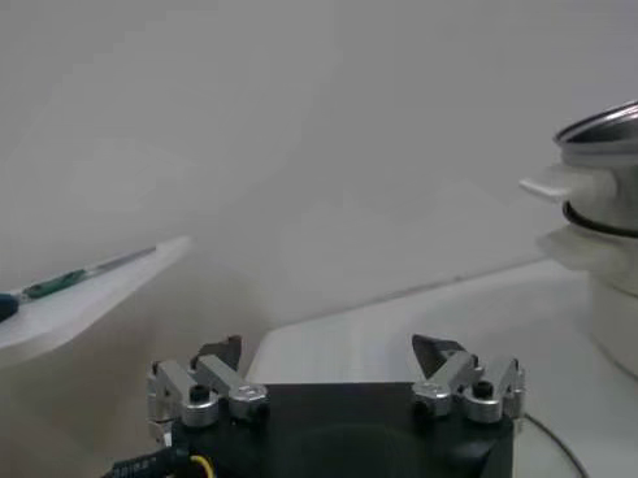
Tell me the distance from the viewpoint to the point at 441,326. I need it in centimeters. The point at 441,326 sits about 57.8 cm away.
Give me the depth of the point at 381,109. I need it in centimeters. Depth: 63.9 cm.
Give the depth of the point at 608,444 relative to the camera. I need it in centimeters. It's roughly 33.1 cm from the lens.
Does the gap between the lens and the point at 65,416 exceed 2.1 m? no
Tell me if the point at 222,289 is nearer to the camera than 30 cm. no
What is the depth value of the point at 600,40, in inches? Close to 23.8 in.
